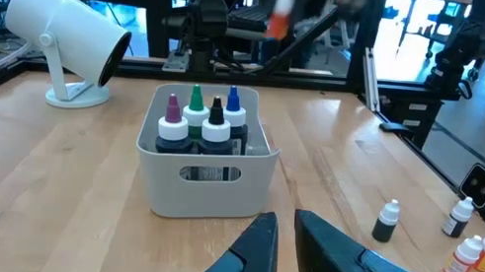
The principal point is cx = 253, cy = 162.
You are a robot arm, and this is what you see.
From the gripper's fingertips, what is the position of the small orange bottle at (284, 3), in centimetres? Axes: x right, y down, z forward. Answer: 2.1, -17.7, 20.4
